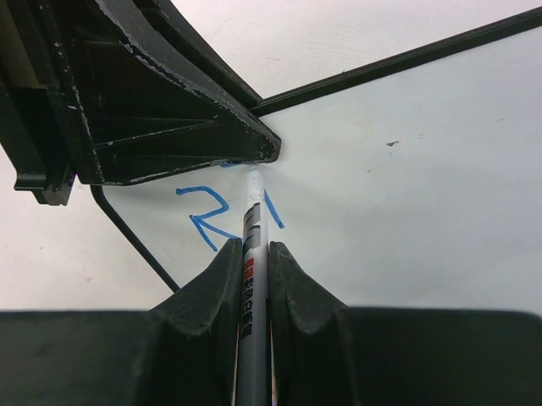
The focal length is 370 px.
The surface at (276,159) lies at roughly 0.178 meters from the camera.
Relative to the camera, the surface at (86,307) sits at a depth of 0.452 meters.
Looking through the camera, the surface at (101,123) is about 0.134 meters away.
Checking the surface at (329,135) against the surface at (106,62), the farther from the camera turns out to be the surface at (329,135).
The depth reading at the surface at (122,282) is 0.444 meters.
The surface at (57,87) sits 0.114 meters from the camera.
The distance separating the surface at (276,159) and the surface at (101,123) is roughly 0.079 meters.
